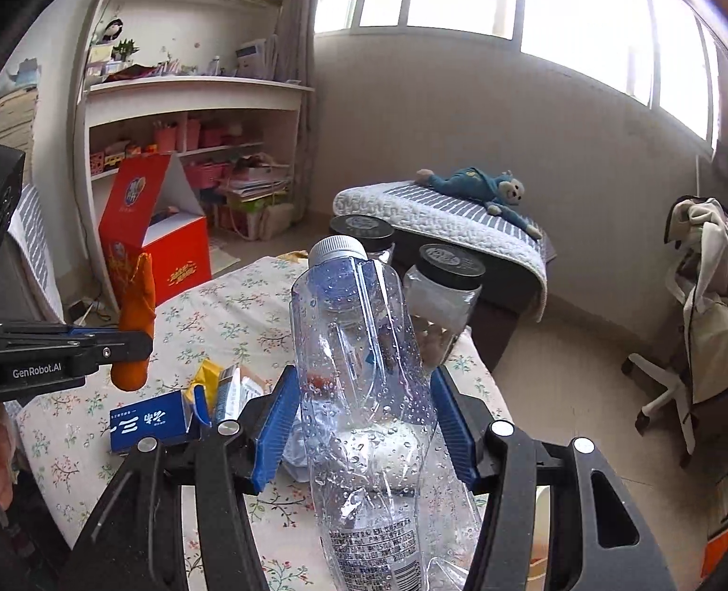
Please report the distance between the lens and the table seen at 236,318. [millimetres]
approx. 443 millimetres
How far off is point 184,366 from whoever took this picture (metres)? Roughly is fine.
approx. 0.34 metres
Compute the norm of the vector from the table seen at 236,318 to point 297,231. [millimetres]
approx. 1059 millimetres
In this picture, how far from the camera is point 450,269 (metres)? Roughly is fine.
approx. 0.34 metres
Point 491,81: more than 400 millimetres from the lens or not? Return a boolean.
true
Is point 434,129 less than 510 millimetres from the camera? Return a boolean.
false
